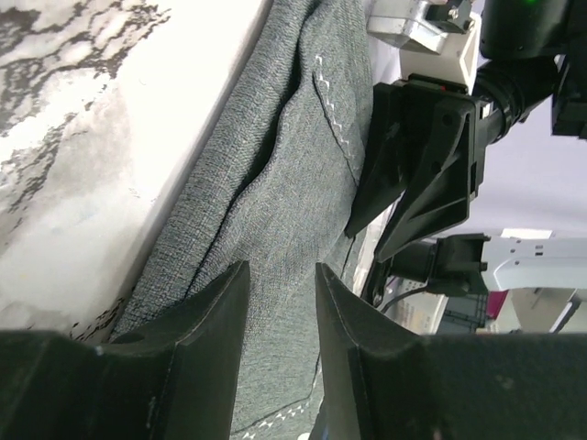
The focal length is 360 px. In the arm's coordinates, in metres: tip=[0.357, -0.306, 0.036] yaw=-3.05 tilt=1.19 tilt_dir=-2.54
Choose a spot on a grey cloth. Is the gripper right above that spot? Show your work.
Grey cloth: pixel (266, 201)
Where the gripper would land: (249, 262)
Offset right in the picture: about 0.013 m
Offset up in the picture: about 0.024 m
Picture right, in the arm's axes = (cos(yaw), sin(yaw)) = (cos(-3.05), sin(-3.05)) = (-0.996, -0.091)
Picture up, in the arm's axes = (-sin(yaw), cos(yaw)) = (0.091, -0.996)
Move = offset right * picture right + offset up * picture up = 0.013 * (-0.996, -0.091) + 0.024 * (0.091, -0.996) = (-0.011, -0.025) m
Goal = tip + move = (0.357, -0.306) + (-0.011, -0.025) = (0.346, -0.331) m
Length of the move = sqrt((-0.011)^2 + (-0.025)^2) = 0.027 m
Lined up (within 0.02 m)? 0.027 >= 0.02, so no
